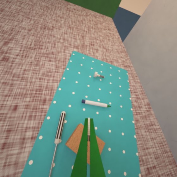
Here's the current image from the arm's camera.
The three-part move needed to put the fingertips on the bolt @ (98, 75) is 3 centimetres to the right, 1 centimetre up and 20 centimetres forward.
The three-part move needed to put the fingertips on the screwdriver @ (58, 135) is 7 centimetres to the left, 8 centimetres down and 3 centimetres forward.
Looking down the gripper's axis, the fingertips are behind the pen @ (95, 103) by 12 centimetres.
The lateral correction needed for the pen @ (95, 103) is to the right.
